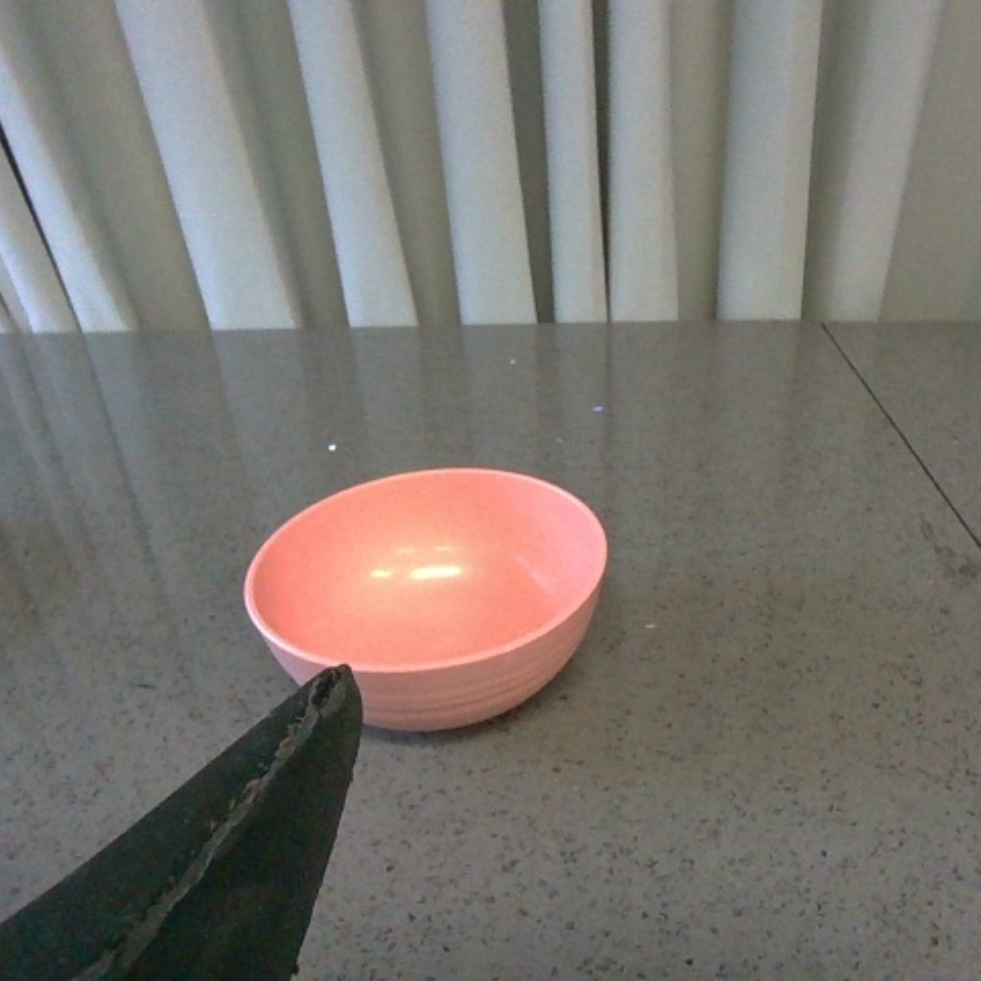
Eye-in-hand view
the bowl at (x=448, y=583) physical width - 122 mm.
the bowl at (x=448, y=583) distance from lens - 377 mm.
